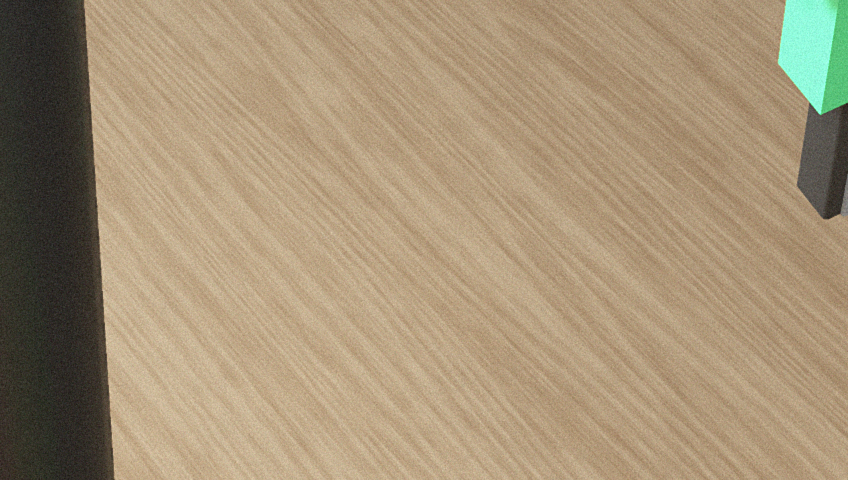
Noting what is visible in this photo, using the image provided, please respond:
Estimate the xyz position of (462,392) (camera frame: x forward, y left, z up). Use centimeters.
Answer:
(204.3, -3.4, -13.3)

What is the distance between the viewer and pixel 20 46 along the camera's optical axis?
0.412m

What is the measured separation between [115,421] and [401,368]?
0.833 ft

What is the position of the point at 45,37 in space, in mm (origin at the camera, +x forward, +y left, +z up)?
(414, 67, 36)

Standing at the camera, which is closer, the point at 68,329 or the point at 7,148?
the point at 7,148

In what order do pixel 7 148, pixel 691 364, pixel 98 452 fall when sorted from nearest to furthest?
1. pixel 7 148
2. pixel 98 452
3. pixel 691 364

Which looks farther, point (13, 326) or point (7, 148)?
point (13, 326)

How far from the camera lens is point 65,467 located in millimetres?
483

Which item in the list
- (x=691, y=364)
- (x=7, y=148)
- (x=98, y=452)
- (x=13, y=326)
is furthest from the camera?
(x=691, y=364)

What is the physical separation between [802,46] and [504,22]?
1.762 meters

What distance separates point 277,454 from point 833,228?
1.931 feet

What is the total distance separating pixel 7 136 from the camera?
0.422m

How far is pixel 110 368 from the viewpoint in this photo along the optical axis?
205.9cm

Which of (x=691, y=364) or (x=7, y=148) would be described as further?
(x=691, y=364)

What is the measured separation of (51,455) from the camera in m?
0.478

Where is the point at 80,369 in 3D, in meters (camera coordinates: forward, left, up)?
(0.471, 0.069, -0.026)

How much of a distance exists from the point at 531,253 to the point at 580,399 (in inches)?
7.51

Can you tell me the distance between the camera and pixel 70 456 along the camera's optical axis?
0.482 metres

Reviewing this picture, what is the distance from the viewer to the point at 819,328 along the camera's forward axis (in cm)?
210.8

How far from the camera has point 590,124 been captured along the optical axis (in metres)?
2.318

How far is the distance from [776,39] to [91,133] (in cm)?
203.0

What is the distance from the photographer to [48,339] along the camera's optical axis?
0.458 metres

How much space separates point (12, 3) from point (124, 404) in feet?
5.388
